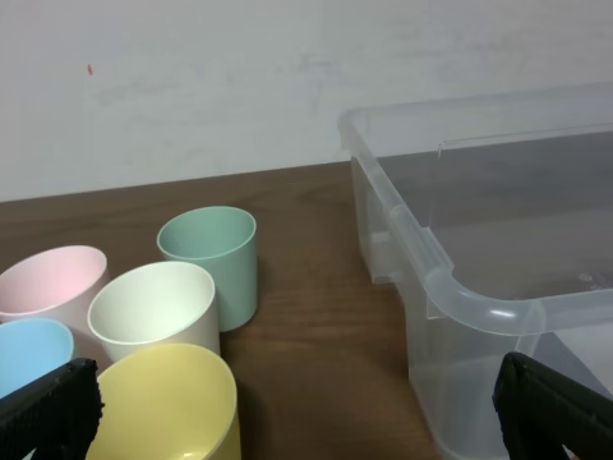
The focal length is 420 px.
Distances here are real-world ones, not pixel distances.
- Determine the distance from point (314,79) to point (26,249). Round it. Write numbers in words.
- Forty-one centimetres
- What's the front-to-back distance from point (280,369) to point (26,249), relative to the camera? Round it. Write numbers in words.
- Sixteen centimetres
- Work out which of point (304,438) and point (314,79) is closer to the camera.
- Point (304,438)
